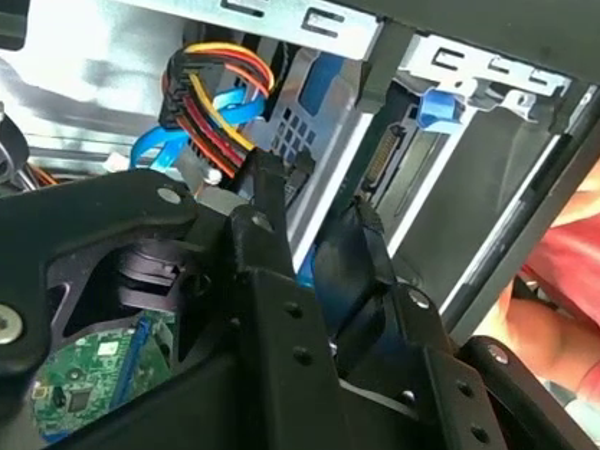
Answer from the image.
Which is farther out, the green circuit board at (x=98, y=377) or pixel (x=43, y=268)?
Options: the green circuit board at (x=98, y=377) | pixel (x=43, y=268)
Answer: the green circuit board at (x=98, y=377)
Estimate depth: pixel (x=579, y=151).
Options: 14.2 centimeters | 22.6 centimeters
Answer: 22.6 centimeters
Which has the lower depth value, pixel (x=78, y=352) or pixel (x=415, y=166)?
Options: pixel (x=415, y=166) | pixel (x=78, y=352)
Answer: pixel (x=415, y=166)
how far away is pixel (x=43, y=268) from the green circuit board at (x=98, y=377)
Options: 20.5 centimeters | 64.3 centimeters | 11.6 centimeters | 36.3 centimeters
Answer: 36.3 centimeters
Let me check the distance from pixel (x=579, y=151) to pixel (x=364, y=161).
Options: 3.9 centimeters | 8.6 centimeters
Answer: 8.6 centimeters
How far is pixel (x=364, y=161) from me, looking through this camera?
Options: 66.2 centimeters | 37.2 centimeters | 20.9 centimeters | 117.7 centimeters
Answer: 20.9 centimeters
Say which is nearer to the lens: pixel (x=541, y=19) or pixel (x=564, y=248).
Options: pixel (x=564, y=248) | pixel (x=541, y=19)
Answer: pixel (x=541, y=19)
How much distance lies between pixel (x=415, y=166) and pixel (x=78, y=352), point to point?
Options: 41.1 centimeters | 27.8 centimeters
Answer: 27.8 centimeters
